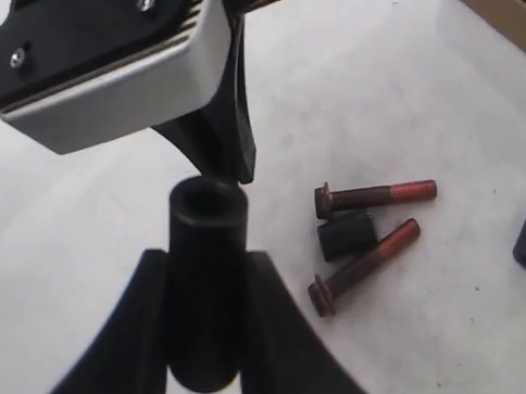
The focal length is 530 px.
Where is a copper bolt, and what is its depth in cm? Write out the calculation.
Position in the image: (325, 292)
Edge pixels: (313, 304), (405, 222)
Apparent size = √((405 − 313)² + (304 − 222)²) = 123 px
True size ≈ 6.9 cm
Distance from the camera = focal length × true size ÷ apparent size = 530 × 6.9 ÷ 123 = 29.7 cm
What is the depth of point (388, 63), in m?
0.35
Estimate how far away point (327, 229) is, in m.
0.31
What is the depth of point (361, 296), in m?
0.30
